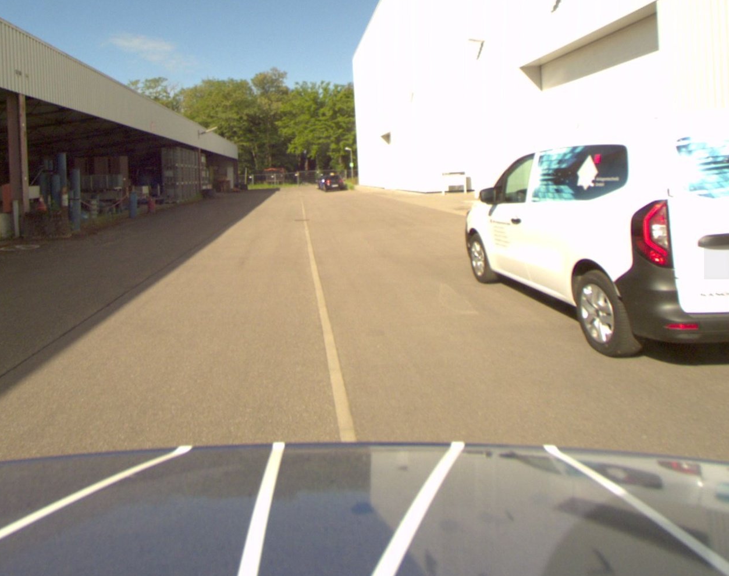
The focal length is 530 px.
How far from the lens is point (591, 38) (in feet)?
40.8

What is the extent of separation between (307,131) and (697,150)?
7264cm

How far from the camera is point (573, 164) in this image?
185 inches

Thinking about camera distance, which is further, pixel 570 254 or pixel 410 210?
pixel 410 210

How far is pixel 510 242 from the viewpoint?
581cm

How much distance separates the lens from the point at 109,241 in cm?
1314

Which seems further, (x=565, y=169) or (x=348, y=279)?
(x=348, y=279)

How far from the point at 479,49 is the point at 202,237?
12719 mm

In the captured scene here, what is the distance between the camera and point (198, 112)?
7119cm

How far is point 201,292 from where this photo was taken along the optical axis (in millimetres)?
7594

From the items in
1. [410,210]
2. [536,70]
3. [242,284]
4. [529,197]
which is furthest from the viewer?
[410,210]

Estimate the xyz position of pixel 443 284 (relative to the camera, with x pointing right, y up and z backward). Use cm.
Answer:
(104, 9, -796)

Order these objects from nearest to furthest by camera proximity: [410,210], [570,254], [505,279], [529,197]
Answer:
[570,254] < [529,197] < [505,279] < [410,210]

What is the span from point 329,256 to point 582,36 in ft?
27.2

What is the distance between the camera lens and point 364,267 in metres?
9.61

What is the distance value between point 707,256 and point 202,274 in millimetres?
7141

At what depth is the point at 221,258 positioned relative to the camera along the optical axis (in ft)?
34.8

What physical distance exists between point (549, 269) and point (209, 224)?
47.7 feet

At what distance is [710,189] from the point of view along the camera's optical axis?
3706mm

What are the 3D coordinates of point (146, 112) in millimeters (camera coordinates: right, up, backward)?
(-10556, 8299, -23286)

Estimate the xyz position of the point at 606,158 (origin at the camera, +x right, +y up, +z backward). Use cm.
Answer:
(180, 101, -426)

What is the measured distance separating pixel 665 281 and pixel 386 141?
41039 millimetres

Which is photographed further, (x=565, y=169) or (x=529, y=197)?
(x=529, y=197)
